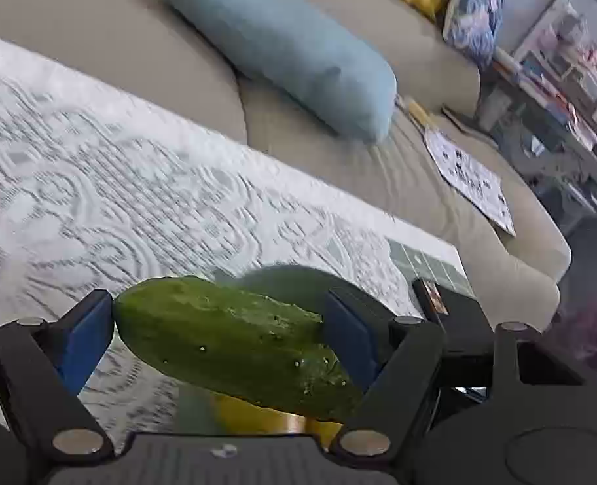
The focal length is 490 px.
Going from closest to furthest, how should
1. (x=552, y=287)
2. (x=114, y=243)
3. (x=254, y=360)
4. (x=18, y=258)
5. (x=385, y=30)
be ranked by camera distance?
1. (x=254, y=360)
2. (x=18, y=258)
3. (x=114, y=243)
4. (x=552, y=287)
5. (x=385, y=30)

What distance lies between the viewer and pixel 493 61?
5.105 feet

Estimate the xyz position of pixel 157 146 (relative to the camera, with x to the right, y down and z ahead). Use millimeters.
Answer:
(-134, -91, 447)

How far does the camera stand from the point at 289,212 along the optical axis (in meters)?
0.522

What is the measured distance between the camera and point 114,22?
1.863 ft

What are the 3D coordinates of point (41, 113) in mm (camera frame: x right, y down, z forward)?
(-219, -108, 367)

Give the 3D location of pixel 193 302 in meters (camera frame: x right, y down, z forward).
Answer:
(-0.032, 0.019, 0.148)

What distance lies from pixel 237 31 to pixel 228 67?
65 mm

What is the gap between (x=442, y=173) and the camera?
1.039m

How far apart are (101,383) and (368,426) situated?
8.74 inches

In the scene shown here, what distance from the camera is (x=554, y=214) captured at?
1.911 m

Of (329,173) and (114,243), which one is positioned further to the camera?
(329,173)

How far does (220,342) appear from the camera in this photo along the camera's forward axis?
0.147m

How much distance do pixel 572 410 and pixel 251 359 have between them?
4.01 inches

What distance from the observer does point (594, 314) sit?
53.51 inches

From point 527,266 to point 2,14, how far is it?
46.84 inches

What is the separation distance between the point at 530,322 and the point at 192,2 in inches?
42.38

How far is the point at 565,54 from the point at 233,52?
1.558 meters

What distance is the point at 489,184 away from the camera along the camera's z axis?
3.974ft

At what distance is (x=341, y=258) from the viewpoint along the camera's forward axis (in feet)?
1.728

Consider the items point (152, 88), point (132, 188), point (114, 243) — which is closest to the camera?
point (114, 243)

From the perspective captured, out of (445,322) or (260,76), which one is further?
(260,76)

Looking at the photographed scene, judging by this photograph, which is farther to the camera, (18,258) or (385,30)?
(385,30)
